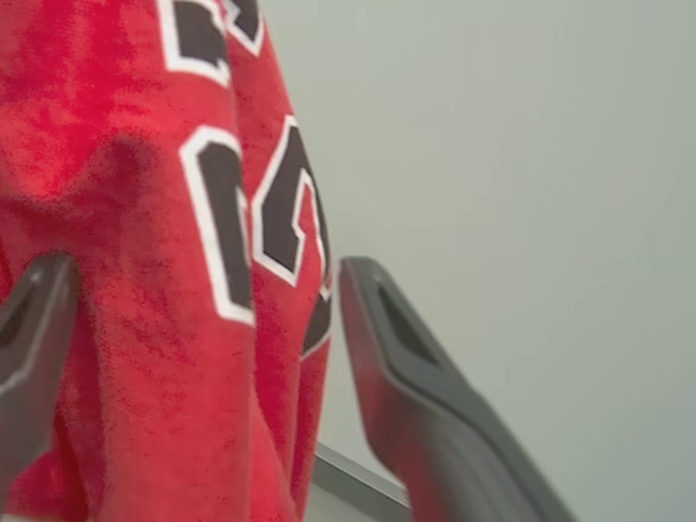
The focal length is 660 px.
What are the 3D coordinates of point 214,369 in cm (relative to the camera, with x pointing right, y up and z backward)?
(-2.1, -1.7, -10.3)

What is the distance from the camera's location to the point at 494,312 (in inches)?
26.45

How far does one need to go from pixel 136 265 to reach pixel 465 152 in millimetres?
551

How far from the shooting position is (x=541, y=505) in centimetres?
7.4

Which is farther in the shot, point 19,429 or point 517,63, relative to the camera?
point 517,63

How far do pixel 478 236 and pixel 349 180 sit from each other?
0.129 meters

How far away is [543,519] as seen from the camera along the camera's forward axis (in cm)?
7.2

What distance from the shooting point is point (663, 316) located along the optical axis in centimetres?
62.5

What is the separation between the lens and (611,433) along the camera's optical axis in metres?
0.674

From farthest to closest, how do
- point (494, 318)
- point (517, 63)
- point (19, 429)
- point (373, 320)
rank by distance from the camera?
point (494, 318) → point (517, 63) → point (373, 320) → point (19, 429)

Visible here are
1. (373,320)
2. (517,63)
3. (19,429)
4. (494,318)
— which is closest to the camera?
(19,429)

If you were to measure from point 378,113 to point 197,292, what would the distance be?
560mm

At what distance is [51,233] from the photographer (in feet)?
0.352

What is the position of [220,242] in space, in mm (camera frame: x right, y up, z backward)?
(-20, 3, -105)

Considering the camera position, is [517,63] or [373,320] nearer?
[373,320]

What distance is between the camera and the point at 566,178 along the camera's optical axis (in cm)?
61.2

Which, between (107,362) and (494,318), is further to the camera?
(494,318)

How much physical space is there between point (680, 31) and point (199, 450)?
1.839 feet

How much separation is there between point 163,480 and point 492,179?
22.16 inches

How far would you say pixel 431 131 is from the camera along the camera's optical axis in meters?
0.632

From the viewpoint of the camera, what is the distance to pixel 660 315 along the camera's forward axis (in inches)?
24.64

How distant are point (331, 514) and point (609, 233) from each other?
0.433 meters

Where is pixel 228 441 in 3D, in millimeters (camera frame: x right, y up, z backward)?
(-19, -29, -104)
